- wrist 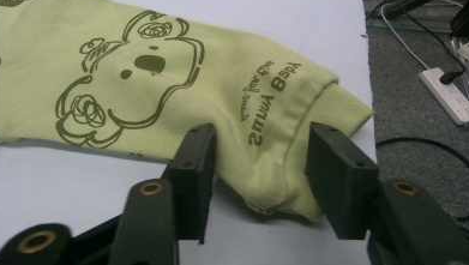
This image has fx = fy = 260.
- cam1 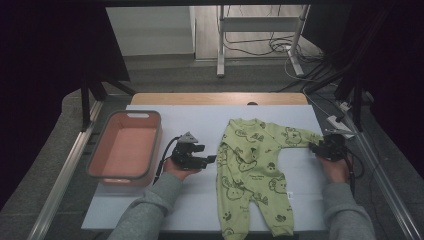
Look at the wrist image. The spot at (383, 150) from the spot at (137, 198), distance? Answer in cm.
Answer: roughly 92.1 centimetres
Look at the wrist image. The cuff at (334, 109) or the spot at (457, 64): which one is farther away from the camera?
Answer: the spot at (457, 64)
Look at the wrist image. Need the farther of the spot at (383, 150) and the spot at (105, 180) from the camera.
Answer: the spot at (383, 150)
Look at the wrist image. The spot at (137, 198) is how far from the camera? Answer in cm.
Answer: roughly 6.3 centimetres
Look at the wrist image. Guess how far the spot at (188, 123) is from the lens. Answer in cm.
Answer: roughly 11.2 centimetres
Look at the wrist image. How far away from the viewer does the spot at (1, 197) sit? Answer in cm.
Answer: roughly 11.4 centimetres
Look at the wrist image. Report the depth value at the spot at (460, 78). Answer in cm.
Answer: roughly 94.8 centimetres
